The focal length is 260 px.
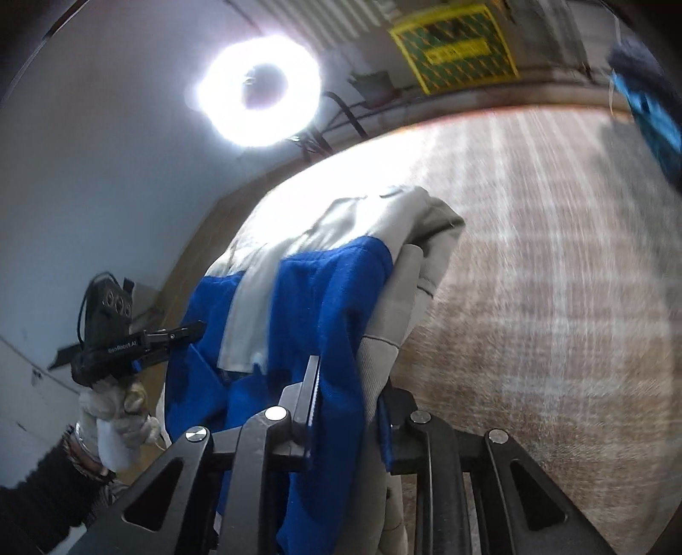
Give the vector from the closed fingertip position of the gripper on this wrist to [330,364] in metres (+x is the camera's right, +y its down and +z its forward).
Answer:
(-0.005, -0.013, -0.039)

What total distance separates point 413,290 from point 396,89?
102.3 centimetres

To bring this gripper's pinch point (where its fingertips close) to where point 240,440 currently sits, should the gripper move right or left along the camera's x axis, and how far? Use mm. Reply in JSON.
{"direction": "left", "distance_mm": 29}

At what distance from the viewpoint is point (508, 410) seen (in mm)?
118

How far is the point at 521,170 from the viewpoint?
19.5 cm

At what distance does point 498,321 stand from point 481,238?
0.073 m

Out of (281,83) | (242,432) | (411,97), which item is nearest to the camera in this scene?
(242,432)

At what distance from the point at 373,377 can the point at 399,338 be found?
0.019m

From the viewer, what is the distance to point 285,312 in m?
0.143

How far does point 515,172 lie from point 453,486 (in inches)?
10.47

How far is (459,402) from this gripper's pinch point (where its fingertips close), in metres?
0.074

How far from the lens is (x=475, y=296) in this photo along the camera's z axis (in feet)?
0.548

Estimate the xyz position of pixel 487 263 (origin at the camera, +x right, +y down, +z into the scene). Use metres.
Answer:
(0.107, -0.024, 0.174)

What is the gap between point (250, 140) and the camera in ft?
1.722

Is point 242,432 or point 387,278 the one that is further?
point 387,278

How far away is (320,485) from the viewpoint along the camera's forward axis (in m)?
0.076

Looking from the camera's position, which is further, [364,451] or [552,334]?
[552,334]

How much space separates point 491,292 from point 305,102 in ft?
2.004

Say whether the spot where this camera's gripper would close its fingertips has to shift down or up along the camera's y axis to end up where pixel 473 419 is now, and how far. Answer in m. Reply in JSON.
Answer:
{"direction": "down", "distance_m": 0.034}

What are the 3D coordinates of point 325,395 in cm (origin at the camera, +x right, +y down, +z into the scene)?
(-0.6, 3.4, 8.7)

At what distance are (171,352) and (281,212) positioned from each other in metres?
0.283

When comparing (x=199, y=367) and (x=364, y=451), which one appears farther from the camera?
(x=199, y=367)

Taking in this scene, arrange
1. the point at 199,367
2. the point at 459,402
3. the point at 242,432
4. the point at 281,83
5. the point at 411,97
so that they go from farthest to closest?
1. the point at 411,97
2. the point at 281,83
3. the point at 199,367
4. the point at 459,402
5. the point at 242,432

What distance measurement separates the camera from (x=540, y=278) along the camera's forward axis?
14.6 cm

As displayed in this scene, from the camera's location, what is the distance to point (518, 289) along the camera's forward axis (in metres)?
0.152

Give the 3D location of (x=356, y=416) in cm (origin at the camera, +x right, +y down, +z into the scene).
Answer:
(0.5, 4.0, 8.3)

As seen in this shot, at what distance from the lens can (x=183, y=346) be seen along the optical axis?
0.795 ft
